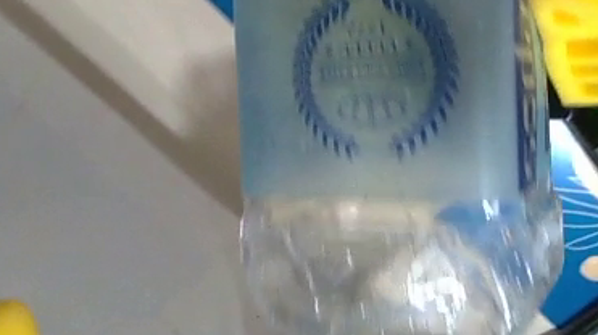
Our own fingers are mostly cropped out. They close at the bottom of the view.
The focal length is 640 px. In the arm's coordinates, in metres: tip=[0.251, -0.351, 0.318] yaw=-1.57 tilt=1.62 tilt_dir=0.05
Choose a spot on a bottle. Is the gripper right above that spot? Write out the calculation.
Bottle: pixel (402, 237)
Spot straight below the gripper: below the image
Offset right in the image ≈ 0.000 m
Offset up in the image ≈ 0.012 m
Image right, in the arm's axes = (cos(yaw), sin(yaw)) = (cos(-1.57), sin(-1.57)) = (0.001, -1.000)
Image up, in the arm's axes = (-sin(yaw), cos(yaw)) = (1.000, 0.001)
Move = offset right × image right + offset up × image up = 0.000 × (0.001, -1.000) + 0.012 × (1.000, 0.001) = (0.012, 0.000) m
Goal = tip + move = (0.251, -0.351) + (0.012, 0.000) = (0.263, -0.351) m
Length of the move = √(0.012² + 0.000²) = 0.012 m
Lined up (within 0.02 m)? 0.012 < 0.02, so yes
